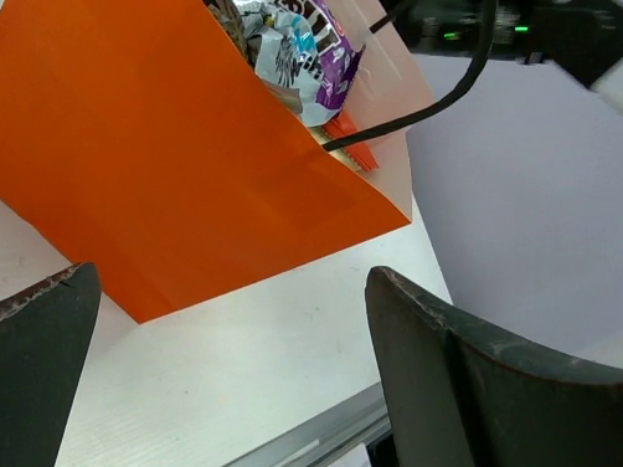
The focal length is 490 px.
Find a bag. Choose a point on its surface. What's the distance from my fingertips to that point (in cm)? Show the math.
Where the fingertips would meet: pixel (229, 275), depth: about 14.9 cm
Bag: pixel (114, 117), depth: about 25.2 cm
Forward = object depth - fingertip depth = 25.2 - 14.9 = 10.3 cm
Right of the fingertips: about -6.3 cm
Down from the fingertips: about -7.0 cm
Total distance = sqrt(forward^2 + right^2 + down^2) = sqrt(10.3^2 + (-6.3)^2 + (-7.0)^2) = 14.0 cm
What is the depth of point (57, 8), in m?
0.222
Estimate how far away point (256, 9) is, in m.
0.188
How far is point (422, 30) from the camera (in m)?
0.428
